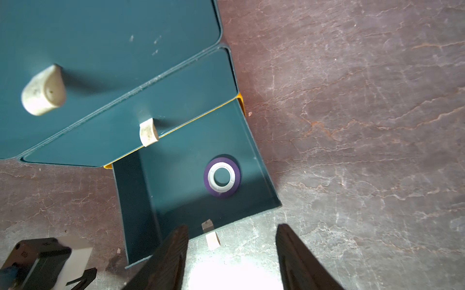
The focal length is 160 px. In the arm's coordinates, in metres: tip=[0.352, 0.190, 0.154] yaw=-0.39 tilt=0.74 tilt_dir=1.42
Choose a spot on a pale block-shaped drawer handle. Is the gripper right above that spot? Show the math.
Pale block-shaped drawer handle: pixel (44, 93)
Spot straight below the gripper: (247, 212)
Error right in the picture: about -0.078 m
Error up in the picture: about 0.064 m
Picture right, in the arm's axes = (cos(yaw), sin(yaw)) = (cos(-0.39), sin(-0.39)) = (0.925, -0.380)
Picture up, in the arm's axes = (-sin(yaw), cos(yaw)) = (0.380, 0.925)
Move = error right * picture right + error up * picture up = -0.078 * (0.925, -0.380) + 0.064 * (0.380, 0.925) = (-0.048, 0.089) m
Goal = tip + move = (0.352, 0.190) + (-0.048, 0.089) = (0.304, 0.279) m
Distance to move = sqrt((-0.048)^2 + 0.089^2) = 0.101 m
Lined up (within 0.02 m)? 0.101 >= 0.02, so no
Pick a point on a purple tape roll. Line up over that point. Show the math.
Purple tape roll: pixel (221, 162)
Spot straight below the gripper: (247, 212)
Error right in the picture: about -0.041 m
Error up in the picture: about 0.058 m
Picture right, in the arm's axes = (cos(yaw), sin(yaw)) = (cos(-0.39), sin(-0.39)) = (0.925, -0.380)
Picture up, in the arm's axes = (-sin(yaw), cos(yaw)) = (0.380, 0.925)
Move = error right * picture right + error up * picture up = -0.041 * (0.925, -0.380) + 0.058 * (0.380, 0.925) = (-0.016, 0.069) m
Goal = tip + move = (0.352, 0.190) + (-0.016, 0.069) = (0.336, 0.259) m
Distance to move = sqrt((-0.016)^2 + 0.069^2) = 0.071 m
Lined up to begin with (within 0.02 m)? 0.071 >= 0.02, so no
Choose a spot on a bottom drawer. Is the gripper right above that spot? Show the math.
Bottom drawer: pixel (165, 197)
Spot straight below the gripper: (247, 212)
Error right in the picture: about -0.132 m
Error up in the picture: about 0.009 m
Picture right, in the arm's axes = (cos(yaw), sin(yaw)) = (cos(-0.39), sin(-0.39)) = (0.925, -0.380)
Picture up, in the arm's axes = (-sin(yaw), cos(yaw)) = (0.380, 0.925)
Move = error right * picture right + error up * picture up = -0.132 * (0.925, -0.380) + 0.009 * (0.380, 0.925) = (-0.119, 0.058) m
Goal = tip + move = (0.352, 0.190) + (-0.119, 0.058) = (0.233, 0.248) m
Distance to move = sqrt((-0.119)^2 + 0.058^2) = 0.132 m
Lined up (within 0.02 m)? 0.132 >= 0.02, so no
